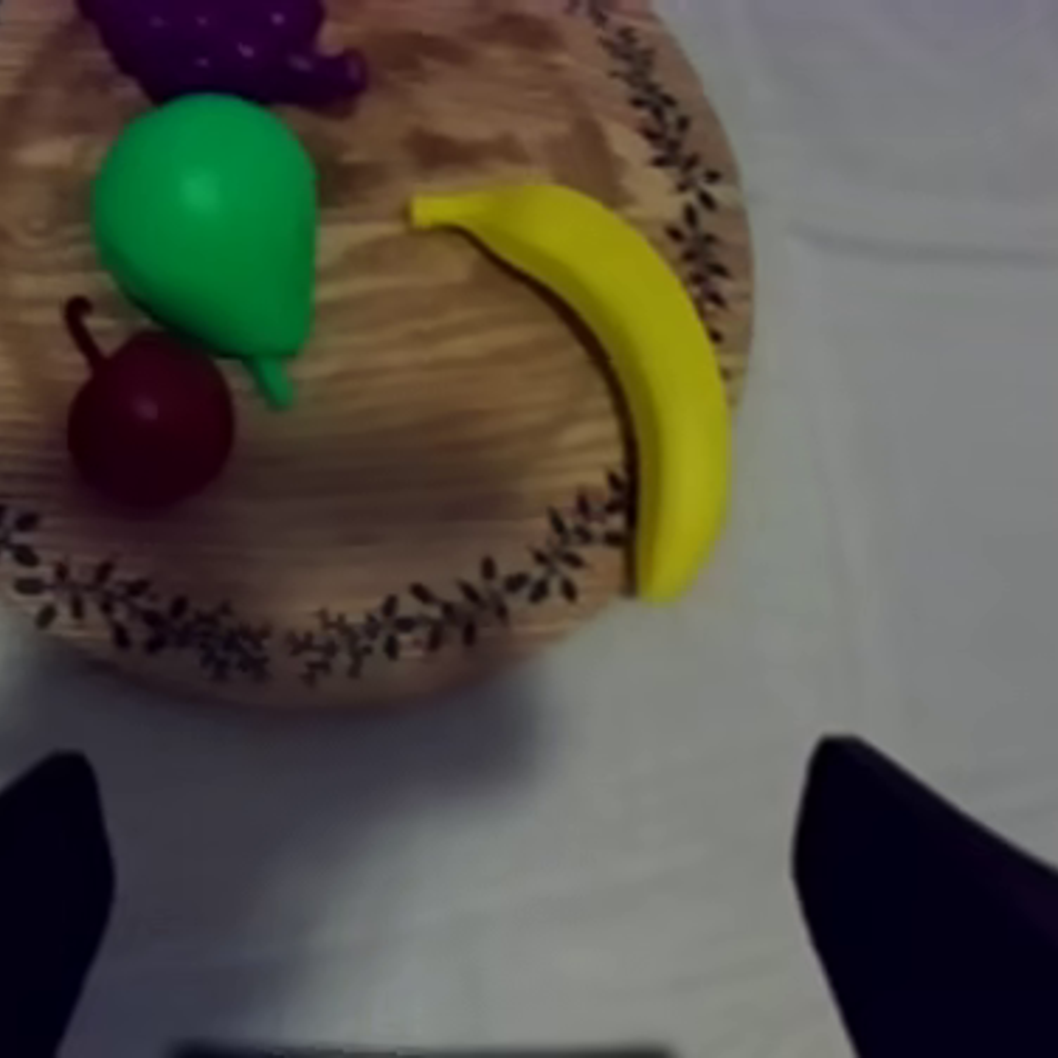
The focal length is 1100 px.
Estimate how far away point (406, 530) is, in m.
0.328
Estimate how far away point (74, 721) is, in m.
0.297
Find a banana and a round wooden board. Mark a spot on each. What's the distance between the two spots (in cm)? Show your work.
Banana: pixel (541, 226), depth ≈ 32.7 cm
Round wooden board: pixel (398, 550), depth ≈ 32.5 cm
Difference across the image ≈ 10.8 cm
Depth difference = 32.7 − 32.5 = 0.2 cm
Total distance = √(difference across the image² + depth difference²) = √(10.8² + 0.2²) = 10.8 cm
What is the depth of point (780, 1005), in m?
0.363
